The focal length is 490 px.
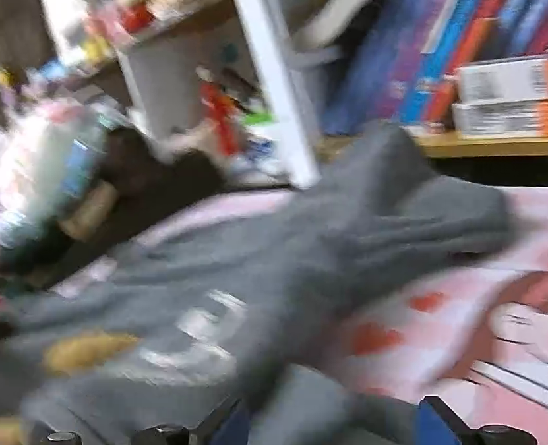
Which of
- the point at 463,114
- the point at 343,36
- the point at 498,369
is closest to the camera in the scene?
the point at 498,369

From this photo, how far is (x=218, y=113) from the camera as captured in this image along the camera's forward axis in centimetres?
72.5

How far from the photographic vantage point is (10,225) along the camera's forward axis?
0.649 m

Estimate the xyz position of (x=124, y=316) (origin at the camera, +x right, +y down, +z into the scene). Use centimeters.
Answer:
(-12.3, 7.4, 38.4)

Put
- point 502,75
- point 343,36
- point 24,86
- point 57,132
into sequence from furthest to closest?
point 24,86
point 57,132
point 343,36
point 502,75

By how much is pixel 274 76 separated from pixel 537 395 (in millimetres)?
486

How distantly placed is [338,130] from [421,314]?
16.17 inches

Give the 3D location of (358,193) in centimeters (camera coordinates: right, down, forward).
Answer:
(6.6, -2.3, 38.3)

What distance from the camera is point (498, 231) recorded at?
1.119ft

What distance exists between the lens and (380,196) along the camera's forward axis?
378 millimetres

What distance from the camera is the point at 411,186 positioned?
39.2 centimetres

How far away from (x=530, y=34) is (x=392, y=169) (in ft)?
0.779

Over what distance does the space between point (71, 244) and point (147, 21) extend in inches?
15.74

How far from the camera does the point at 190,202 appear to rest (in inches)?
29.54

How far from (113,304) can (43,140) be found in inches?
15.24

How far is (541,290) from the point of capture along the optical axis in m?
0.269

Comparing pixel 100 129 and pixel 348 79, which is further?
pixel 100 129

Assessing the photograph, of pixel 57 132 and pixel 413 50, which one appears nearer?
pixel 413 50

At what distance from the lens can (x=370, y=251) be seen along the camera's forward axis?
33.8 cm

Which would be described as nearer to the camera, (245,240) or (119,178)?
(245,240)

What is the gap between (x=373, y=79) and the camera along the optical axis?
59.8 centimetres

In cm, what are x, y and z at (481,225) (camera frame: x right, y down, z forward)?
(15.0, 0.0, 33.9)

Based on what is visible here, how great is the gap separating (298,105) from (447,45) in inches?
7.58
